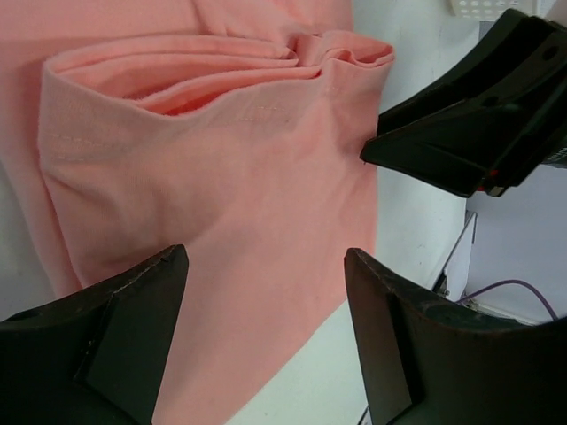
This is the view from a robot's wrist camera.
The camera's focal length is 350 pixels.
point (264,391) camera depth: 27 centimetres.
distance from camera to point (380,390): 10 centimetres.
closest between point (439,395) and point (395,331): Point (439,395).
